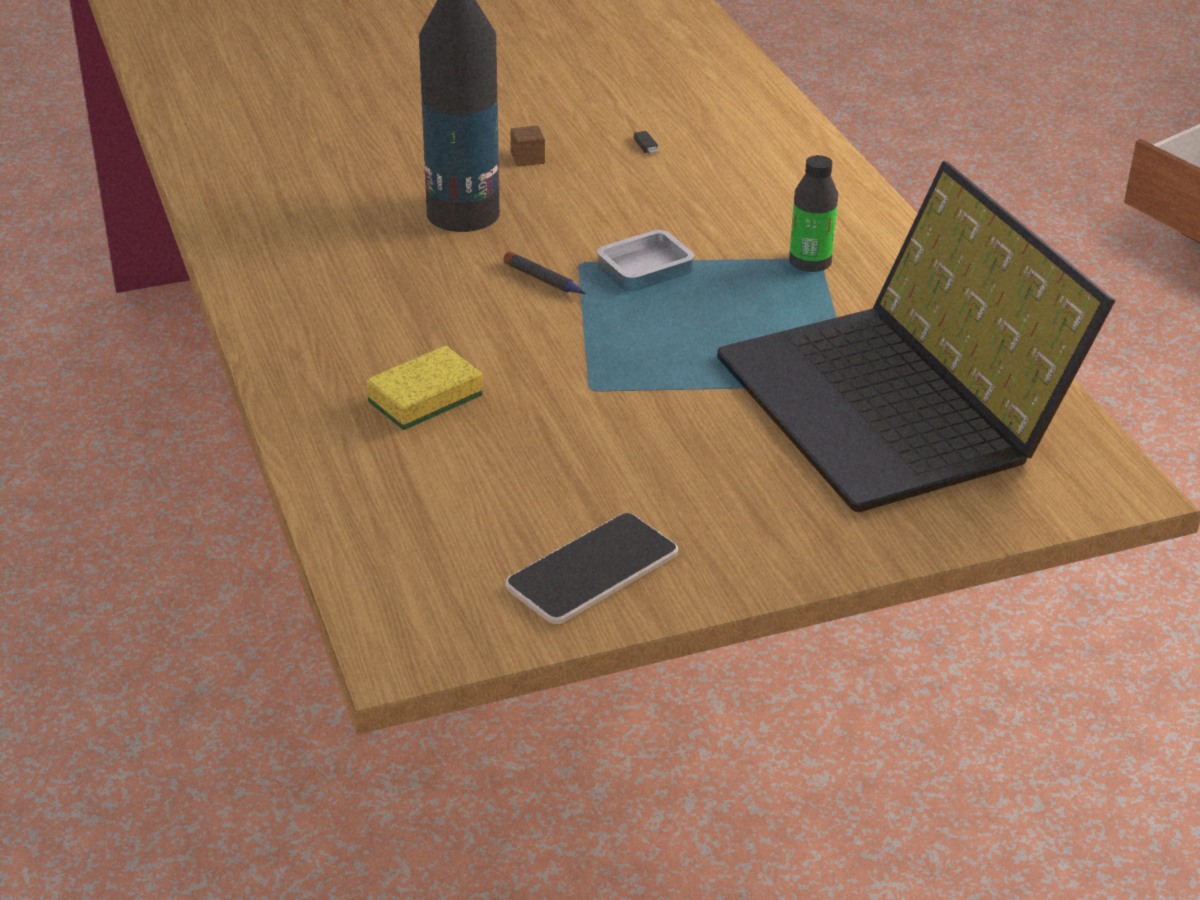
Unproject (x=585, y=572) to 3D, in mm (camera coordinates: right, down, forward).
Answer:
(-14, 115, 1862)

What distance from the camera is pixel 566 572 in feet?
6.108

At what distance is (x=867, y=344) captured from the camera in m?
2.163

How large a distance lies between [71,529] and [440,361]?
107.2cm

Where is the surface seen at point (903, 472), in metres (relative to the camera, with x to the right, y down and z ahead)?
(0.302, 0.022, 1.984)

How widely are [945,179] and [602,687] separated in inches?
35.73

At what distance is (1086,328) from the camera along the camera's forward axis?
1.951 metres

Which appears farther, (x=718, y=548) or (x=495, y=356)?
(x=495, y=356)

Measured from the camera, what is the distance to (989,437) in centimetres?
203.0

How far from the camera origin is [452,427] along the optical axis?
6.742 feet

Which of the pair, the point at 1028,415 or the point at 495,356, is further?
the point at 495,356

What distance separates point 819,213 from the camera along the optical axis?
2.257m

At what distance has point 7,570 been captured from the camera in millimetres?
2875

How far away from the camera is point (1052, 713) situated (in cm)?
267.0

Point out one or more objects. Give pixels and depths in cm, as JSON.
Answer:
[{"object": "cube", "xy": [527, 145], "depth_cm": 247.9}, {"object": "laptop", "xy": [933, 356], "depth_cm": 213.4}]

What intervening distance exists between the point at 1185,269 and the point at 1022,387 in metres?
1.697

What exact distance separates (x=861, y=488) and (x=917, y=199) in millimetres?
1903

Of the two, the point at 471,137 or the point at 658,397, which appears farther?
the point at 471,137
